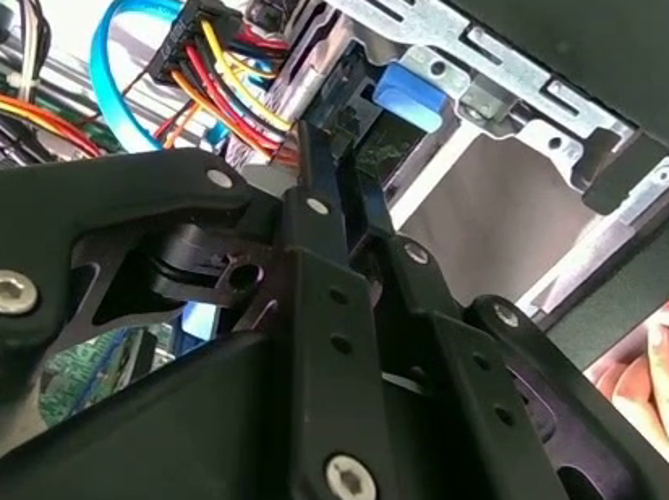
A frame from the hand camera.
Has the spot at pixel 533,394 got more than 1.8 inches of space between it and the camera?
yes
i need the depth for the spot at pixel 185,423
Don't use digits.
three inches
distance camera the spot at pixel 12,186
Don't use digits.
three inches
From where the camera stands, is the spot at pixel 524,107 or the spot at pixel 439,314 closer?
the spot at pixel 439,314
